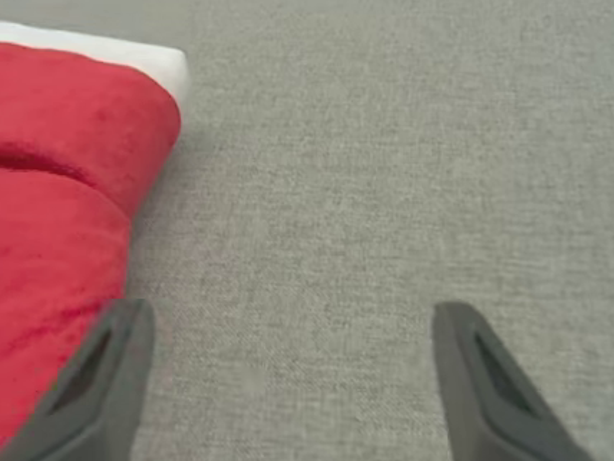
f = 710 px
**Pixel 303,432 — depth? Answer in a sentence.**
From where the picture was taken, pixel 303,432 is about 15.7 cm away.

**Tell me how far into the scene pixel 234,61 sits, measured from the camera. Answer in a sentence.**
Pixel 234,61 has a depth from the camera of 28.8 cm.

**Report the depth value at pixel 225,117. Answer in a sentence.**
The camera sees pixel 225,117 at a depth of 25.3 cm.

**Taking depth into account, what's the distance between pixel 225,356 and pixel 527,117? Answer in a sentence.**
A straight line from pixel 225,356 to pixel 527,117 would be 13.1 cm long.

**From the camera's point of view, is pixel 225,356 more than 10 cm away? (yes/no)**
yes

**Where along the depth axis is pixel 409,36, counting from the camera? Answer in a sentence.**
The estimated depth of pixel 409,36 from the camera is 29.2 cm.

